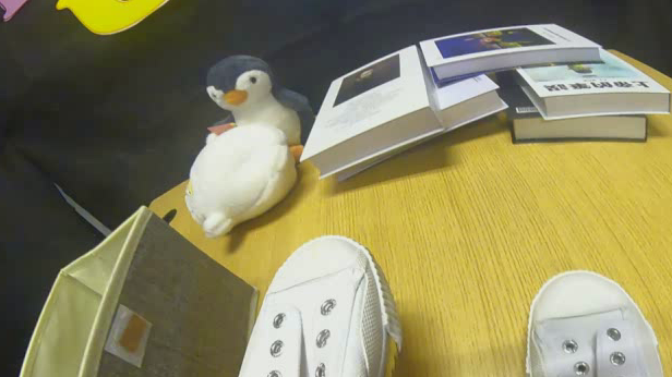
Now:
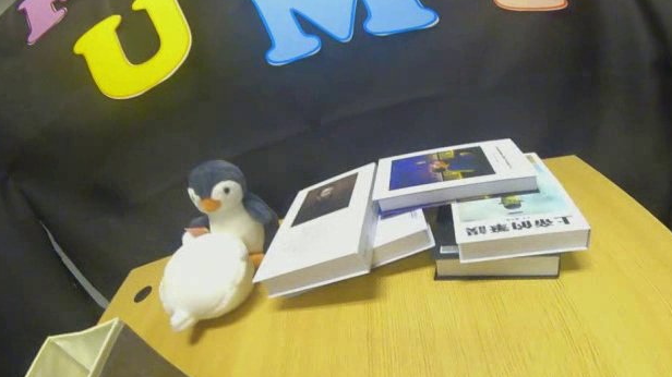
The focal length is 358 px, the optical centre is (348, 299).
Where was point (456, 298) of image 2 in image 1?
[545, 159]
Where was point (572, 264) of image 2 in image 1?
[655, 129]
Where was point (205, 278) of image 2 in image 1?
[239, 170]
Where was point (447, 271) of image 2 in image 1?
[526, 134]
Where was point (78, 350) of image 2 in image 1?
[96, 275]
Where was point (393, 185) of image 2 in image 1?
[446, 55]
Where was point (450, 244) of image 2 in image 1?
[525, 105]
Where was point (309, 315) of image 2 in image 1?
[372, 193]
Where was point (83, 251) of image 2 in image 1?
[96, 195]
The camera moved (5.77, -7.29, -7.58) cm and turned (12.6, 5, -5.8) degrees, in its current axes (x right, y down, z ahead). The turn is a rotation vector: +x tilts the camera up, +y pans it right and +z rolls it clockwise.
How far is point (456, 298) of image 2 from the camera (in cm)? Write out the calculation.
In image 1: (545, 159)
Lens distortion: too large to triangulate
Depth ≈ 42.7 cm
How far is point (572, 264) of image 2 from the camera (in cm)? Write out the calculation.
In image 1: (655, 129)
Lens distortion: too large to triangulate
Depth ≈ 39.5 cm
